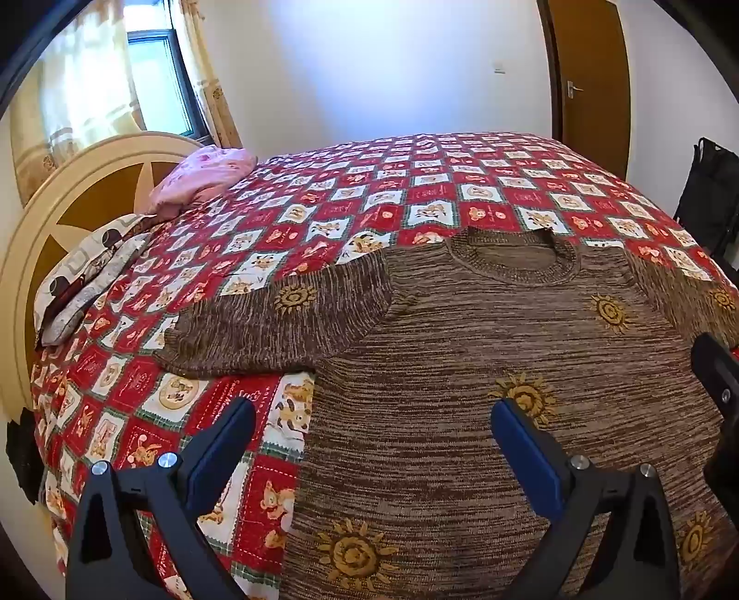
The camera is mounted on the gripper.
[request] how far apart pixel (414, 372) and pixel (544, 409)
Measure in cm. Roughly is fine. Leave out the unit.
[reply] 11
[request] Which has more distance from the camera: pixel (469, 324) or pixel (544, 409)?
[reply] pixel (469, 324)
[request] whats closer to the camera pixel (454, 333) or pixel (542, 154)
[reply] pixel (454, 333)
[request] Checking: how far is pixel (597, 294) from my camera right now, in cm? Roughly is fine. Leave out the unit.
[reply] 25
